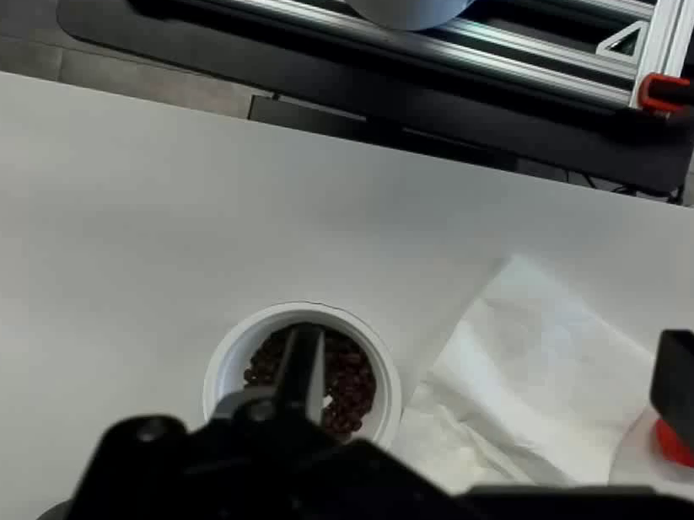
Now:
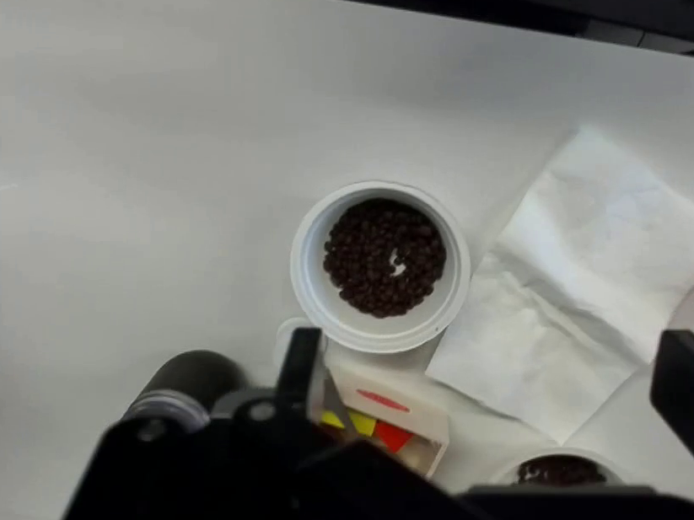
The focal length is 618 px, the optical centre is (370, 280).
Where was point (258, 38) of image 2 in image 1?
[185, 157]
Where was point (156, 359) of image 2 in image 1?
[33, 509]
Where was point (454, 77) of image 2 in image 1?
[385, 204]
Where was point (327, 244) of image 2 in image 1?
[247, 373]
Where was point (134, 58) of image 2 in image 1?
[51, 171]
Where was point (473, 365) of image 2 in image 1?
hidden
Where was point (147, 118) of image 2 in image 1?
[57, 232]
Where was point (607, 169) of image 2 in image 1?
[539, 299]
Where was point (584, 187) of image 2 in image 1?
[517, 316]
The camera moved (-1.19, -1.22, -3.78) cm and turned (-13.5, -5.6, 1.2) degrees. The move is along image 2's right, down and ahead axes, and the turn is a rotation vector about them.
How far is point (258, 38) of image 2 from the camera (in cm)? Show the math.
Same point in image 1: (185, 157)
Lens distortion: small
Without the rotation = (185, 157) rotated by (13.5, 5.6, -1.2) degrees = (234, 4)
Shift in y = 4 - 38 = -34 px
Pixels from centre = 4 - 280 = -276 px
Depth = (focal length · move down - pixels from centre · move ahead) / shift = (618 · (-1.22) - (-276) · (-3.78)) / (-34) = (-753.96 - 1043.28) / (-34) = -1797.24 / (-34) = 52.9 cm
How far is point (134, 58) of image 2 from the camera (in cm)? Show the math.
Same point in image 1: (51, 171)
Lens distortion: small
Without the rotation = (51, 171) rotated by (13.5, 5.6, -1.2) degrees = (101, 27)
Shift in x = 101 - 134 = -33 px
Pixels from centre = 101 - 370 = -269 px
Depth = (focal length · move right - pixels from centre · move ahead) / shift = (618 · (-1.19) - (-269) · (-3.78)) / (-33) = (-735.42 - 1016.82) / (-33) = -1752.24 / (-33) = 53.1 cm
